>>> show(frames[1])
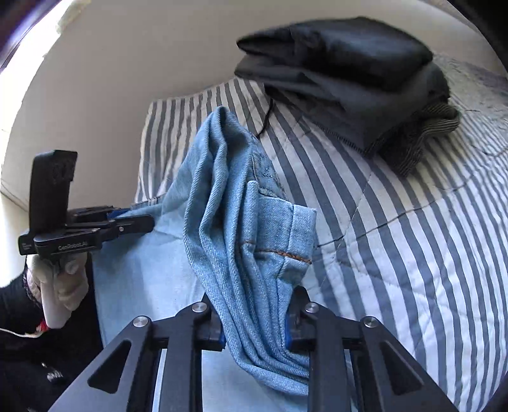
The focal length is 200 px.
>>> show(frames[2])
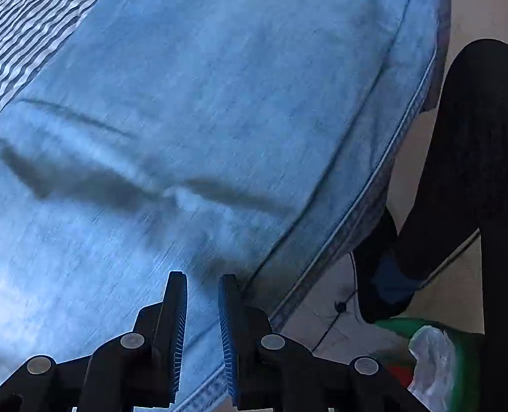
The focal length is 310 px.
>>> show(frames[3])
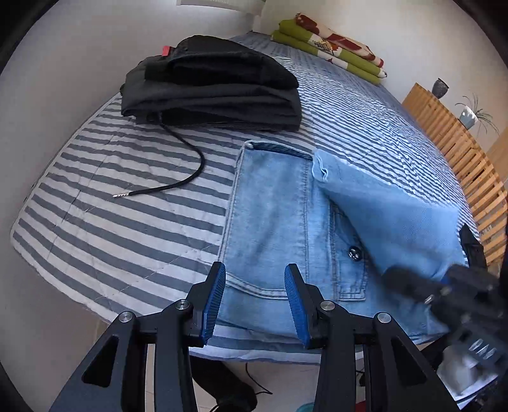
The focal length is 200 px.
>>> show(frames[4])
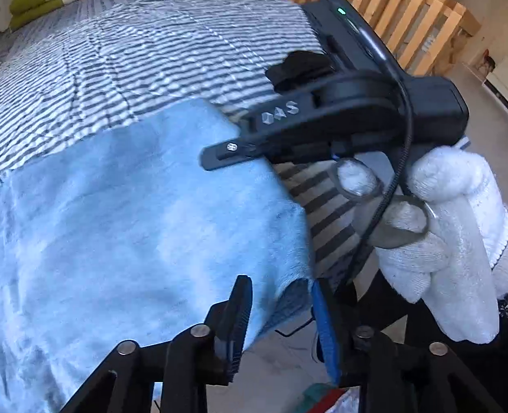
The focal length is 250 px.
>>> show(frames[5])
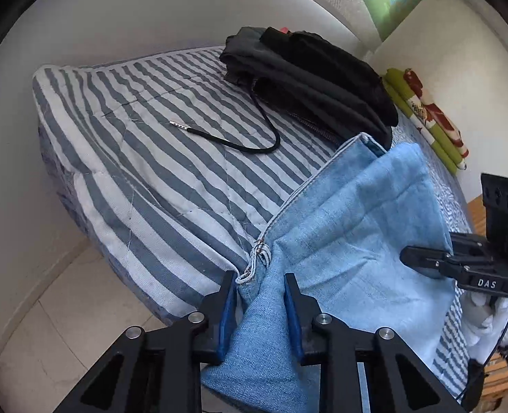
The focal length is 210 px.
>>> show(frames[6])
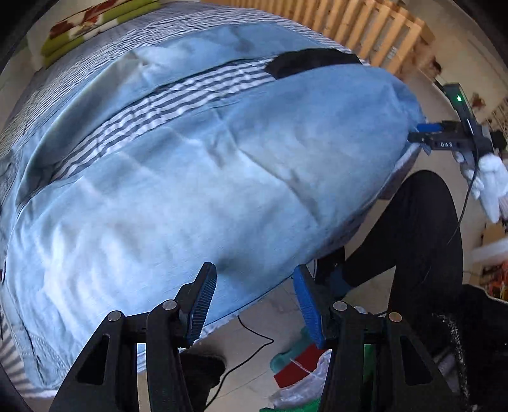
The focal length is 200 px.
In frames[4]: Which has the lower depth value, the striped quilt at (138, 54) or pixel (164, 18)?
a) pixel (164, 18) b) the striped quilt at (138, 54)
b
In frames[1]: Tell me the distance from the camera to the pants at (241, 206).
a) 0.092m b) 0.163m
a
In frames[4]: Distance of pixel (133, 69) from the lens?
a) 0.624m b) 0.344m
b
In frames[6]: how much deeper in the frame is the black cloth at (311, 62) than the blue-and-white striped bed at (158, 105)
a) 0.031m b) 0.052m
b
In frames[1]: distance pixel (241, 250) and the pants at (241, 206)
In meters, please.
0.021m
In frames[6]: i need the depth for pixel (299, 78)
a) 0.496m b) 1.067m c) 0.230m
c
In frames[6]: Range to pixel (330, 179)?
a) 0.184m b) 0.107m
a
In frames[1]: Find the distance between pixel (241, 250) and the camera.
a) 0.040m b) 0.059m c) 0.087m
c
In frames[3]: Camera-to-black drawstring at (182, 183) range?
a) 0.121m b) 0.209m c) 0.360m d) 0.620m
b
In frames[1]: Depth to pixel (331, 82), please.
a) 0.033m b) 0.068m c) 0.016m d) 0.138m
d
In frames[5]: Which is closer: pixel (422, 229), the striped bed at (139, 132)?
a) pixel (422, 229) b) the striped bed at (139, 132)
a
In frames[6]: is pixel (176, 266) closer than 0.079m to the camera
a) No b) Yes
a
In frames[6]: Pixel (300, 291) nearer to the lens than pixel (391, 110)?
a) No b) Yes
b
